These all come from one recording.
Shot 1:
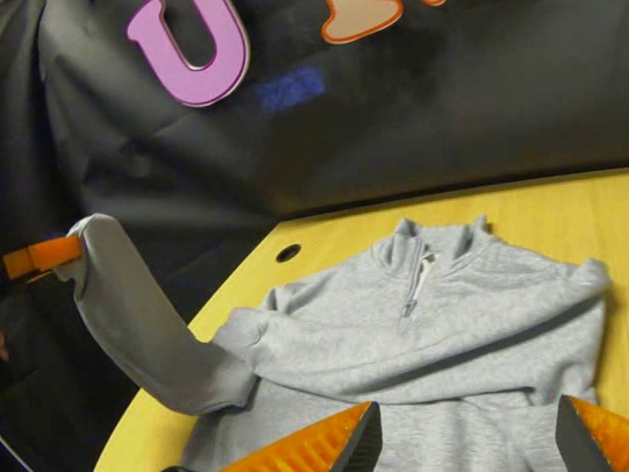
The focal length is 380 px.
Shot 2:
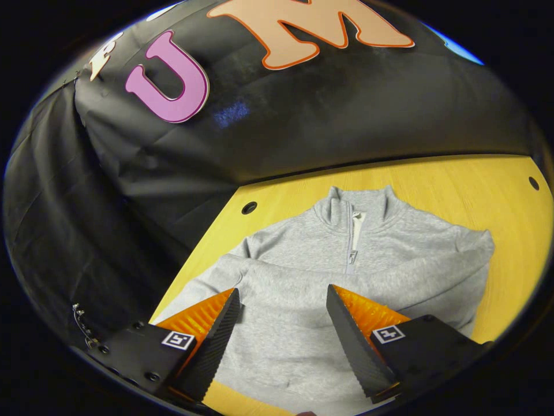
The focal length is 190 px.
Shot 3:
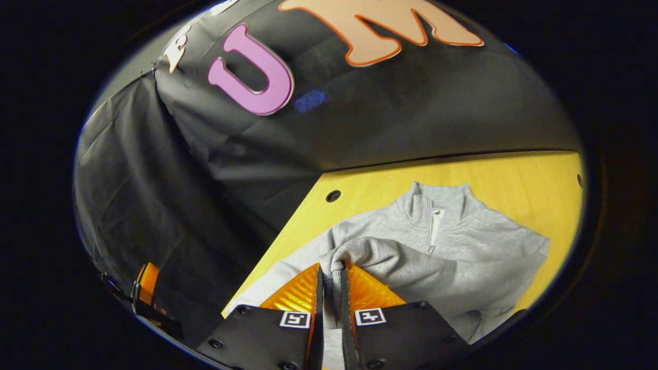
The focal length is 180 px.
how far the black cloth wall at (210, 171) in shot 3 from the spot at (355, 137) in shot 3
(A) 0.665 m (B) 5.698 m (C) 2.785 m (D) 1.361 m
A
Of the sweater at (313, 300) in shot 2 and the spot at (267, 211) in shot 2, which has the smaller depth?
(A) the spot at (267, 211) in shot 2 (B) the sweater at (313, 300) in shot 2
B
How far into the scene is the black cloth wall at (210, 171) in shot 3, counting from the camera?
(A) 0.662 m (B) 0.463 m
A
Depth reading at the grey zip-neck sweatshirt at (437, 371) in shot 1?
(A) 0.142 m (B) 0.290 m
B
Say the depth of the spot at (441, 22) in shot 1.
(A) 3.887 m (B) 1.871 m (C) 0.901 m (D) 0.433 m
D
